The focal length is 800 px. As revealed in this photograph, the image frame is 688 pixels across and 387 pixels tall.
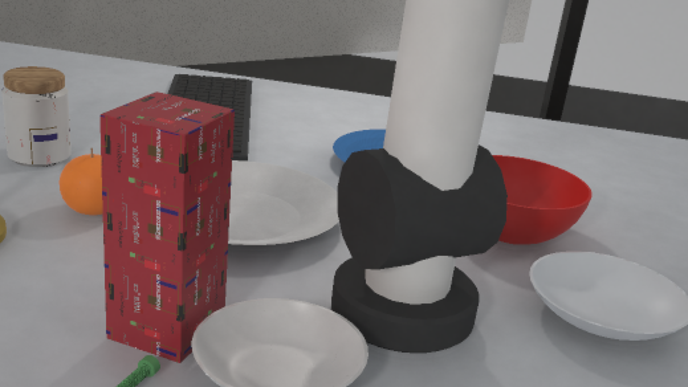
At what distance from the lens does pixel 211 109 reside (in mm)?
616

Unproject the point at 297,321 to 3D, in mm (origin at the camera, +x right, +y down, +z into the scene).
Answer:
(-40, 111, 684)

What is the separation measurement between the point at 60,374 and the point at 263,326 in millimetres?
167

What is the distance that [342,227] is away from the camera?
0.713m

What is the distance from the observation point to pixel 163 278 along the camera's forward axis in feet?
2.006

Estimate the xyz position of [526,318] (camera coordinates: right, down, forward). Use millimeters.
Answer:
(175, 120, 760)

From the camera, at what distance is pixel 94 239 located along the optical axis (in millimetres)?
814

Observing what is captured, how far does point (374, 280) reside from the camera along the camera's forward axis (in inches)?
27.73

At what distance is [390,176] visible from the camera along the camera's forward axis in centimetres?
63.6

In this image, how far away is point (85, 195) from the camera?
0.827 meters

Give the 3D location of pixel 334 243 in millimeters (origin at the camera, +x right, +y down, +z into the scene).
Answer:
(-10, 54, 863)

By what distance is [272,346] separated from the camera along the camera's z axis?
26.19 inches

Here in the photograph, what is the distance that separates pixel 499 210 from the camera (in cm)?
67.7

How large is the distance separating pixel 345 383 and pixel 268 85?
87.6cm
